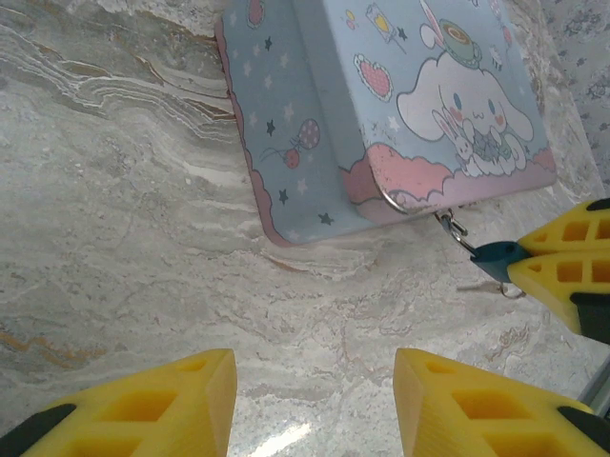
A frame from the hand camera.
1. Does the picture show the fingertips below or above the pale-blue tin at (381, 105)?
below
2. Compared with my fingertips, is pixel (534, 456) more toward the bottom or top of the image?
bottom
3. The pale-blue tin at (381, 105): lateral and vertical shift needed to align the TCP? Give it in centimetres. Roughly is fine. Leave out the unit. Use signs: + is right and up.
(2, 5)
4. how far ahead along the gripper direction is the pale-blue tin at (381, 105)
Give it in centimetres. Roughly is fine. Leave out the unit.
7
